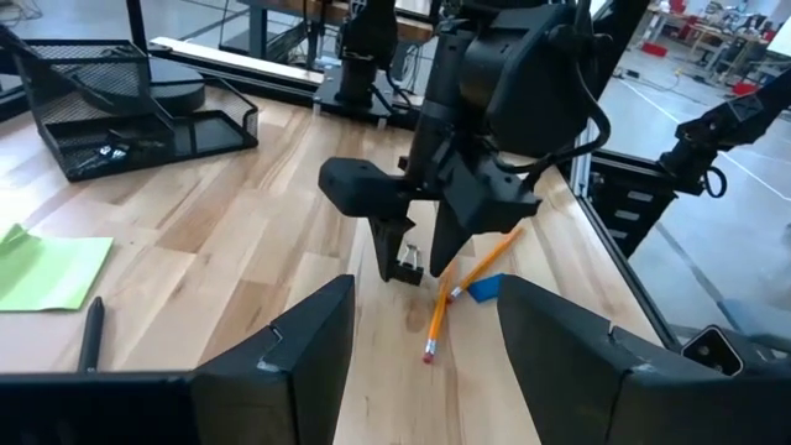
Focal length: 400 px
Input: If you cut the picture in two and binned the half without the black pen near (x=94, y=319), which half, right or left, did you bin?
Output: Right
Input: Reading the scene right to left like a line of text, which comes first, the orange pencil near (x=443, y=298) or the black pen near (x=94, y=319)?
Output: The orange pencil
